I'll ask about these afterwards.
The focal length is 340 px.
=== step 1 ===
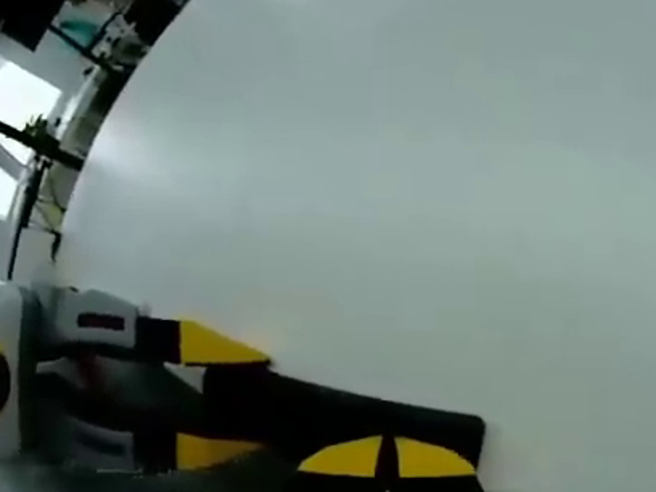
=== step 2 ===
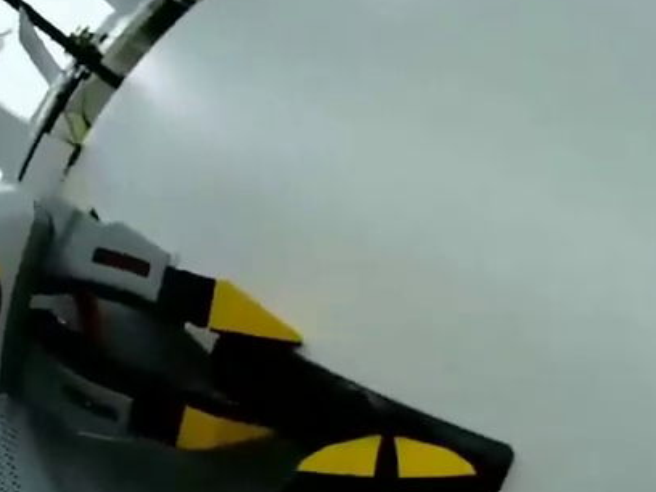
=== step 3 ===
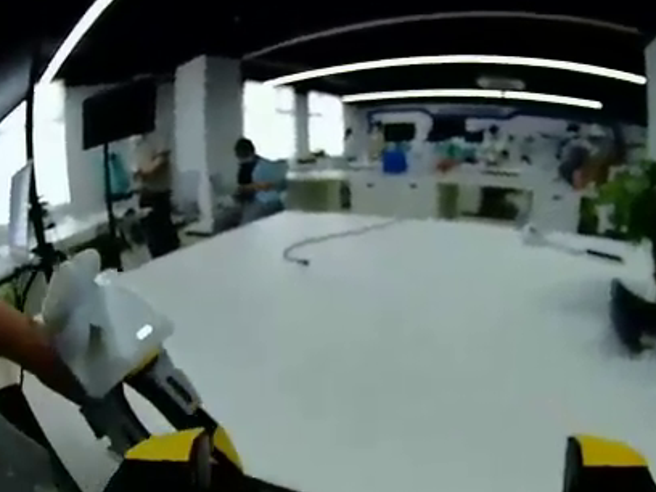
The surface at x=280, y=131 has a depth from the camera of 557.1 cm.
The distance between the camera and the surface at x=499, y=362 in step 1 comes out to 12.0 cm.
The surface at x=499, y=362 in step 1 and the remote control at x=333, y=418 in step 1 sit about 7.8 cm from each other.
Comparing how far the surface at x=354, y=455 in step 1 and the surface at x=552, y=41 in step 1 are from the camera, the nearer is the surface at x=354, y=455 in step 1.
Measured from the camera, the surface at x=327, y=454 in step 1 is 8.7 cm away.
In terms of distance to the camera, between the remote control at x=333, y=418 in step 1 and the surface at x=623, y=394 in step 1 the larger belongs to the remote control at x=333, y=418 in step 1.
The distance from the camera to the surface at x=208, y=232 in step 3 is 358.7 cm.
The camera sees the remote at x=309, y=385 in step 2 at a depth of 14.2 cm.
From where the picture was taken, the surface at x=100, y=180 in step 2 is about 38.3 cm away.
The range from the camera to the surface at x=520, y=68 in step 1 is 15.6 cm.
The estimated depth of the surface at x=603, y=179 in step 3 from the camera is 196.0 cm.
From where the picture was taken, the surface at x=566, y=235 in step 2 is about 12.5 cm away.
